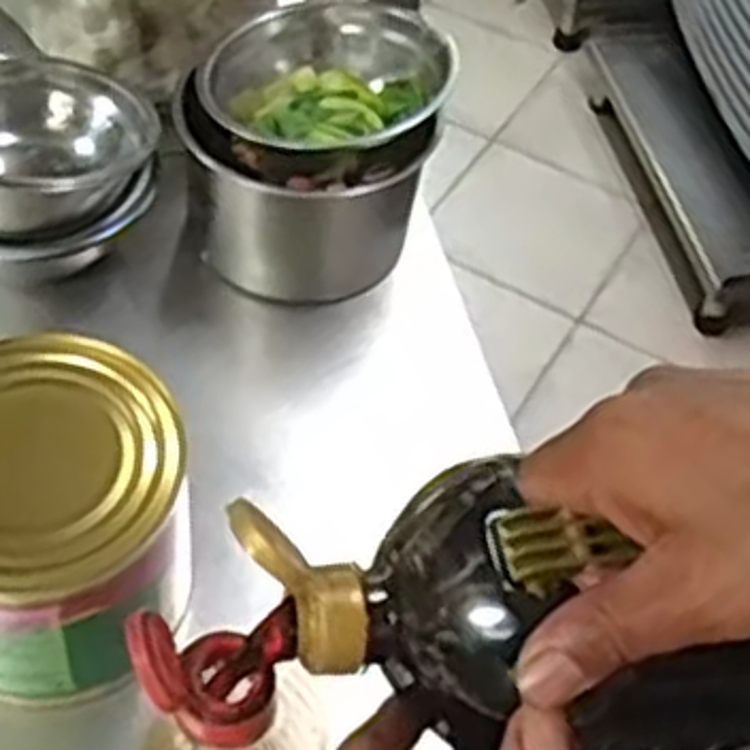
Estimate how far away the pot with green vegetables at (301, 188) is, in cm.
89.4
